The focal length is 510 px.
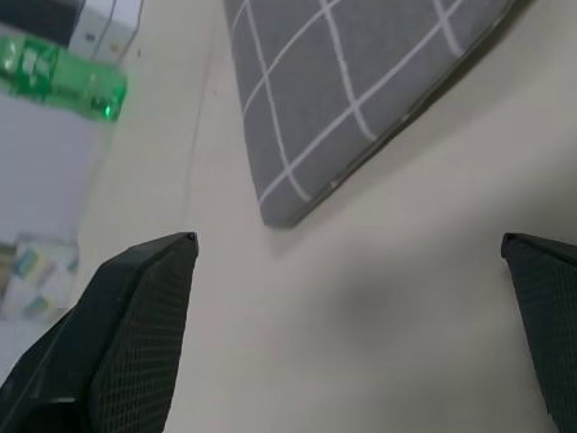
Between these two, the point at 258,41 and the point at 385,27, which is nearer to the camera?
the point at 385,27

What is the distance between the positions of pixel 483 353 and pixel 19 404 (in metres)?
0.081

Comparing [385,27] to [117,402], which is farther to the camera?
[385,27]

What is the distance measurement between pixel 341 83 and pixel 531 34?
5.8cm

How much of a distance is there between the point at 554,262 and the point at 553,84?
0.132ft

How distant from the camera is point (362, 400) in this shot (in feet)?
0.411

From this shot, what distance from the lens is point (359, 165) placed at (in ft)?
0.492

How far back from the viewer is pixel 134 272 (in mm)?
76

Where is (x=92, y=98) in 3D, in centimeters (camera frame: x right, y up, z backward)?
(-18.9, 11.4, -49.2)

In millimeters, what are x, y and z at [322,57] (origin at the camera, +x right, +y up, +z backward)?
(11, 51, -162)

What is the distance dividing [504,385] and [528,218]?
0.107 feet

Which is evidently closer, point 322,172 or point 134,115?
point 322,172

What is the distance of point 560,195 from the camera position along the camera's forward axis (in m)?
0.094

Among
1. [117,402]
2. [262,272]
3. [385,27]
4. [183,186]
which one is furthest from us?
[183,186]

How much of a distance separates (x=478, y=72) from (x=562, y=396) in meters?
0.072

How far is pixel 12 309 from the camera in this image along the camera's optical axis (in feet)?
1.614

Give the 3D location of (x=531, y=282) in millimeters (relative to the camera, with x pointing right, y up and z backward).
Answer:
(43, -12, -90)

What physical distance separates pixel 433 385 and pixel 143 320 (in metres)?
0.066

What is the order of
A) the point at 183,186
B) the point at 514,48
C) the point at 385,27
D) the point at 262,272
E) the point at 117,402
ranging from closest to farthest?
1. the point at 117,402
2. the point at 514,48
3. the point at 385,27
4. the point at 262,272
5. the point at 183,186

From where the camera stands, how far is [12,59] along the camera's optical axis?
45.6 cm

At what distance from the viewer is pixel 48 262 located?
0.501m

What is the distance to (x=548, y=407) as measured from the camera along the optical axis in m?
0.086

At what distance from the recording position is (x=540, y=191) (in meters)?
0.098
